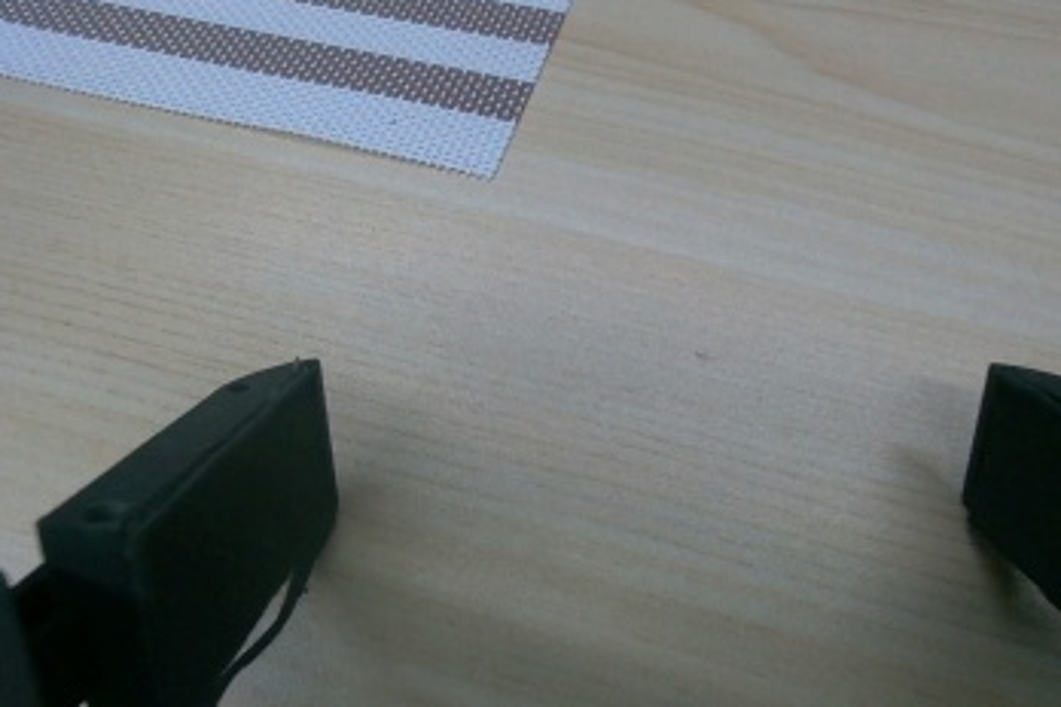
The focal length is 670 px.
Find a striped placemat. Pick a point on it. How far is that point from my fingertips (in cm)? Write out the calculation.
Where the fingertips would meet: at (639, 379), depth ≈ 11.2 cm
Striped placemat: at (388, 62), depth ≈ 13.8 cm
Forward = object depth - fingertip depth = 13.8 - 11.2 = 2.6 cm
Right of the fingertips ≈ -5.0 cm
Down from the fingertips ≈ -6.5 cm
Distance = √(forward² + right² + down²) = √(2.6² + (-5.0)² + (-6.5)²) = 8.6 cm
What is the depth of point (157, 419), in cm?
10.2
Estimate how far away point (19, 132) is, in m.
0.129
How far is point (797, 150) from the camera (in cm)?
12.7
